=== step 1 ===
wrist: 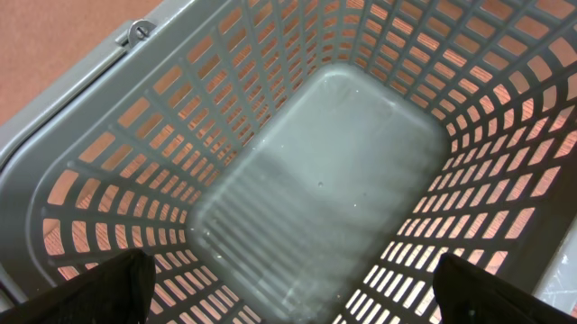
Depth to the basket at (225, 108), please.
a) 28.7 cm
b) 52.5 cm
a) 28.7 cm
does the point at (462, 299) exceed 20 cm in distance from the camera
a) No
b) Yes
a) No
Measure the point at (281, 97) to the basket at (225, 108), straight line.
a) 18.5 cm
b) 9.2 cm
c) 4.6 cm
b) 9.2 cm
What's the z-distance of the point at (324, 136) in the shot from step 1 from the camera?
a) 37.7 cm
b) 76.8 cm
a) 37.7 cm
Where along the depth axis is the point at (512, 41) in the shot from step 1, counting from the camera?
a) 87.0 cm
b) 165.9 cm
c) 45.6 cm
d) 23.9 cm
d) 23.9 cm
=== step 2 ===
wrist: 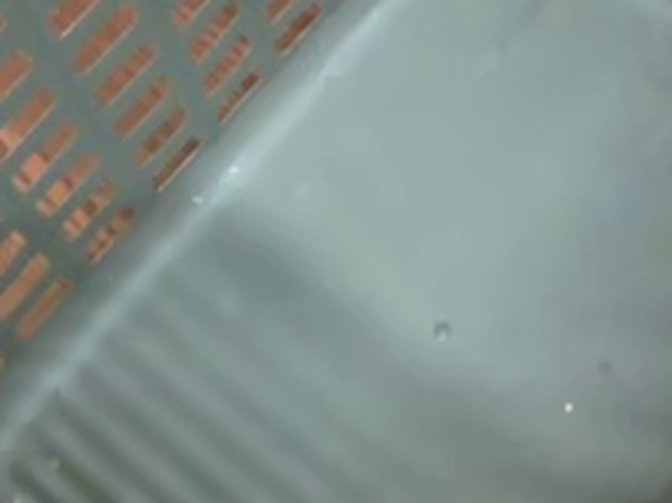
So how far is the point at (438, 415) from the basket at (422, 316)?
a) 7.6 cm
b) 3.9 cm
b) 3.9 cm
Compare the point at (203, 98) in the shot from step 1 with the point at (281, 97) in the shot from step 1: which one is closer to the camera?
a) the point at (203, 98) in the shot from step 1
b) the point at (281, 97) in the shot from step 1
a) the point at (203, 98) in the shot from step 1
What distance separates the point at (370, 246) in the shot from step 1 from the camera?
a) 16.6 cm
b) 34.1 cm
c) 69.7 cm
b) 34.1 cm
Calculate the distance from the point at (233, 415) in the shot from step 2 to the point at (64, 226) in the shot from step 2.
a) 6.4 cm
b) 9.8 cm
b) 9.8 cm
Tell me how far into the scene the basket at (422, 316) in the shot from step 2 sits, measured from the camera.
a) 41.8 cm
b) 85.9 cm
a) 41.8 cm
